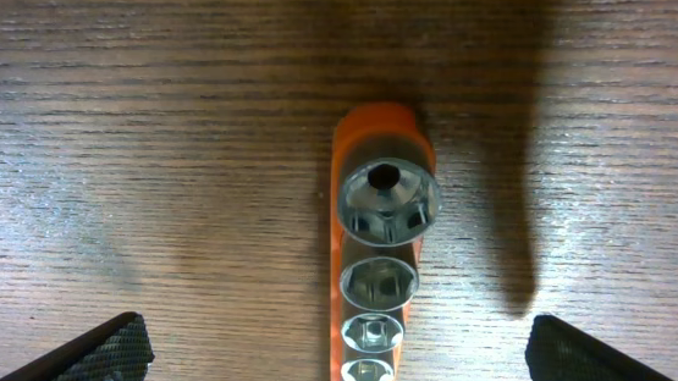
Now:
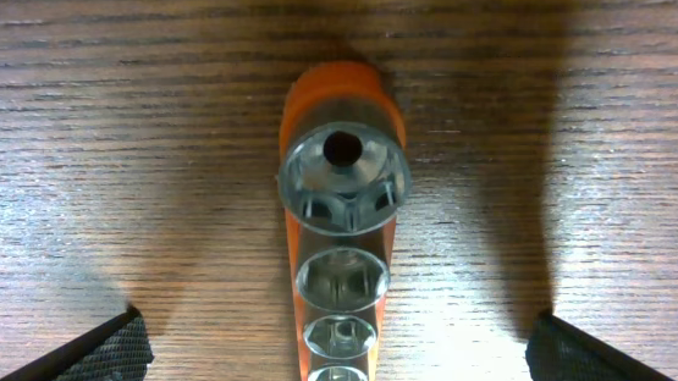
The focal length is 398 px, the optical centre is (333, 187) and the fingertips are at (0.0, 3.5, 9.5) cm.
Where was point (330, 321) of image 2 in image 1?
[362, 320]
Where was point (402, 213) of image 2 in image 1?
[428, 229]
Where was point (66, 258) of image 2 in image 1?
[132, 256]
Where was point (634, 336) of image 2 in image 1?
[635, 349]
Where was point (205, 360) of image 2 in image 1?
[242, 354]
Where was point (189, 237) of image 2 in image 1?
[240, 243]
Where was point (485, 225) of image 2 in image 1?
[499, 242]
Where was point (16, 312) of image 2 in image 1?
[82, 302]
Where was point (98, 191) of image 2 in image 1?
[168, 200]
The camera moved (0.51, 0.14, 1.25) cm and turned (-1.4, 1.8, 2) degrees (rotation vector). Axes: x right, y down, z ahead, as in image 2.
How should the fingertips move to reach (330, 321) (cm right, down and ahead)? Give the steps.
Same point in image 1: (362, 320)
Lens distortion: small
Corrected for the turn = (362, 320) rotated by (1.4, -1.8, -2) degrees = (354, 308)
Disparity in x = 354 − 330 = 24 px
Pixels from centre = 354 − 333 = 21 px
Depth = (focal length × move right − pixels from centre × move ahead) ÷ disparity = (398 × 0.51 − 21 × 1.25) ÷ 24 = (202.98 − 26.25) ÷ 24 = 176.73 ÷ 24 = 7.4 cm
Right of the camera = (x − centre x) × depth ÷ focal length = (330 − 333) × 7.4 ÷ 398 = -0.1 cm
Down from the camera = (y − centre y) × depth ÷ focal length = (321 − 187) × 7.4 ÷ 398 = 2.5 cm
Offset = (right, down, depth) − fingertips = (-0.1, 2.5, 7.4) − (0.0, 3.5, 9.5) = (-0.1, -1.0, -2.1) cm
Would closing now pinch that exact spot? maybe
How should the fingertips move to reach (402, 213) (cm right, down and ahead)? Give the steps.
Same point in image 1: (428, 229)
Lens distortion: small
Corrected for the turn = (428, 229) rotated by (1.4, -1.8, -2) degrees = (416, 216)
Disparity in x = 416 − 402 = 14 px
Pixels from centre = 416 − 333 = 83 px
Depth = (focal length × move right − pixels from centre × move ahead) ÷ disparity = (398 × 0.51 − 83 × 1.25) ÷ 14 = (202.98 − 103.75) ÷ 14 = 99.23 ÷ 14 = 7.1 cm
Right of the camera = (x − centre x) × depth ÷ focal length = (402 − 333) × 7.1 ÷ 398 = 1.2 cm
Down from the camera = (y − centre y) × depth ÷ focal length = (213 − 187) × 7.1 ÷ 398 = 0.5 cm
Offset = (right, down, depth) − fingertips = (1.2, 0.5, 7.1) − (0.0, 3.5, 9.5) = (1.2, -3.0, -2.4) cm
Would closing now pinch that exact spot? no
